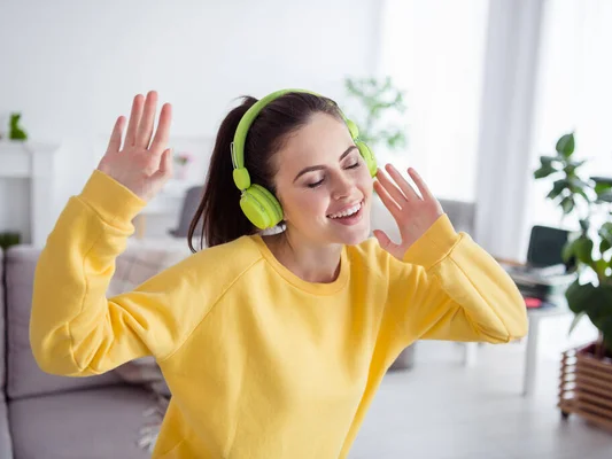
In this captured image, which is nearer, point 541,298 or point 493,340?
point 493,340

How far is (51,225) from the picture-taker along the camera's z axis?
5.56 metres

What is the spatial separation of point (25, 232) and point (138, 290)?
196 inches

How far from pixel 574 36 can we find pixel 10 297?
3.25 metres

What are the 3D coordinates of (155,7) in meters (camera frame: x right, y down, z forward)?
(-1.22, -1.81, 5.75)

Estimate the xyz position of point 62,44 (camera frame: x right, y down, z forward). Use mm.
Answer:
(-1900, -1448, 5522)

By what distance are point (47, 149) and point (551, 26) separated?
369 cm

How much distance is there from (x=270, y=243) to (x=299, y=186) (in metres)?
0.14

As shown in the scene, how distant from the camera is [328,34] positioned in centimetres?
631

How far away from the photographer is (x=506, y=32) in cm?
445

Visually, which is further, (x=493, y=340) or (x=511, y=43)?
(x=511, y=43)

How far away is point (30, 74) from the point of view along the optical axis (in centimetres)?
546

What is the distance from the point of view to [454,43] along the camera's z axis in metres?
5.05

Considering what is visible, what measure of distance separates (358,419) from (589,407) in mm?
1881

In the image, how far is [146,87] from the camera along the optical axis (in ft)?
19.2

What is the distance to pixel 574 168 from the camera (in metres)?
2.81

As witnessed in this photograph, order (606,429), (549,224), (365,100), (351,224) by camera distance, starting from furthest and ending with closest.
(365,100)
(549,224)
(606,429)
(351,224)

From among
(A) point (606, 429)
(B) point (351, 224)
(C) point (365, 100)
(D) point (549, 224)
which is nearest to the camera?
(B) point (351, 224)

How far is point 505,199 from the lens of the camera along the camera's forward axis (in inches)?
175

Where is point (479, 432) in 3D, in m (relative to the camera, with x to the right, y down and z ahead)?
(0.68, 0.79, 2.75)

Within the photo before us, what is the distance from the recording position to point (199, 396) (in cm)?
107

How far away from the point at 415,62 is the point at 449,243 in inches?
186

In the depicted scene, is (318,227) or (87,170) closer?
(318,227)
